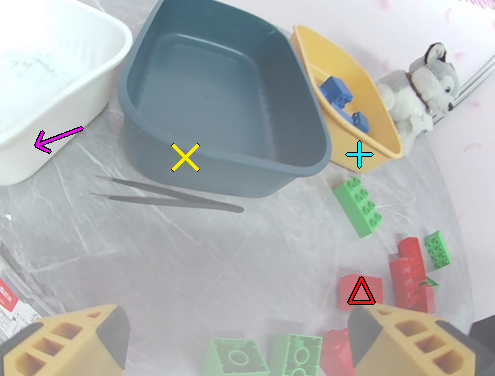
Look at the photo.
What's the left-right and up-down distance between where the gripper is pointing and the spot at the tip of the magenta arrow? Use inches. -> Go 5.0 in to the left and 2.2 in up.
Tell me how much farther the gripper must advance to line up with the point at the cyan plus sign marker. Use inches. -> Looks like 8.0 in.
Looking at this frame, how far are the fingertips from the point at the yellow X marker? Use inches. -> The point at the yellow X marker is 3.6 in away.
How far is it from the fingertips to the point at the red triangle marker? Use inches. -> Something like 6.5 in.
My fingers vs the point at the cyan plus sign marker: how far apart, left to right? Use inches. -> 5.2 in to the right or so.
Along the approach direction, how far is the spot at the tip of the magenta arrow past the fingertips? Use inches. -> 2.4 in or so.
